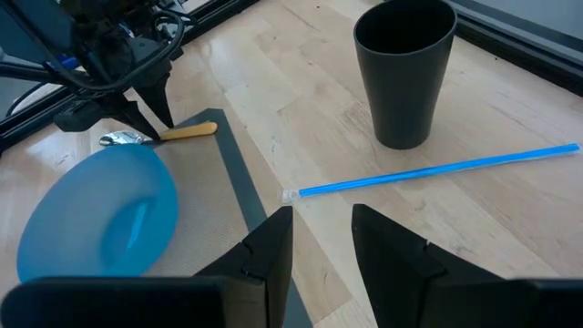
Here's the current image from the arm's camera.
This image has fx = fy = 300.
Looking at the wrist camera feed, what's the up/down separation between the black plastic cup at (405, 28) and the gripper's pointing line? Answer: Around 7.9 cm up, I think.
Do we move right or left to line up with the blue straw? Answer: Right for the blue straw.
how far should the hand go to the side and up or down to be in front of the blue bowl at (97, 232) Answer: I'd say 25.3 cm to the left and 15.0 cm down.
